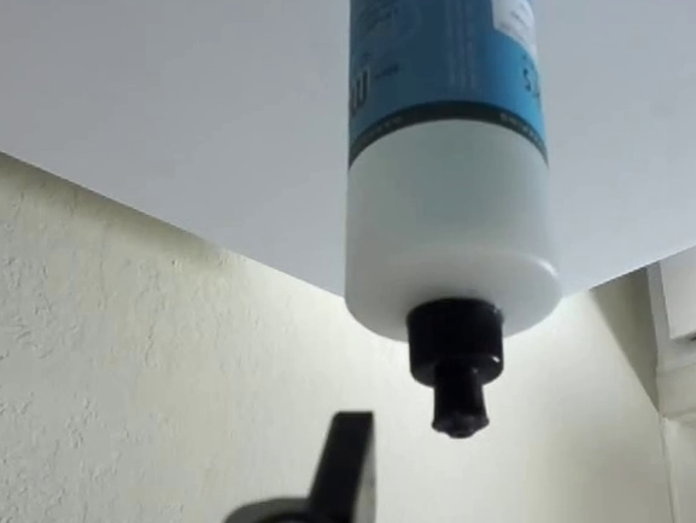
Operator: Depth reading at the blue label near x=443, y=48, in centimeters?
Robot: 25.7 cm
Operator: Work out how long the black cap near x=454, y=326 is. [centimeters]
Robot: 3.8 cm
Operator: I'm curious how wide the black cap near x=454, y=326 is. [centimeters]
Robot: 2.5 cm
Operator: Estimate depth: the black cap near x=454, y=326. [centimeters]
Robot: 23.9 cm
